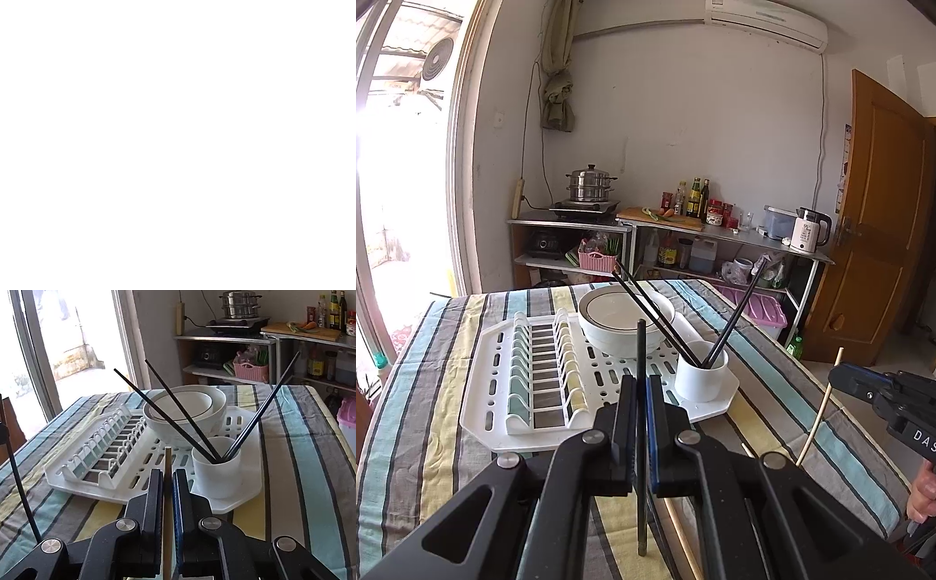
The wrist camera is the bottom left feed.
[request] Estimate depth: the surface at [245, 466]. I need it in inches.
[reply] Roughly 14 inches.
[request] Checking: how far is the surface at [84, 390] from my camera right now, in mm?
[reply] Roughly 2638 millimetres.
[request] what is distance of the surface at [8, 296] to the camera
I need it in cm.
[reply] Roughly 87 centimetres.
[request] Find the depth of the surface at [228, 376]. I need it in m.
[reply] Roughly 1.52 metres.
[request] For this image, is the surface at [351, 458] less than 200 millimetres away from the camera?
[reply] No.
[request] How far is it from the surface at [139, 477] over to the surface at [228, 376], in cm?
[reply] Roughly 127 centimetres.
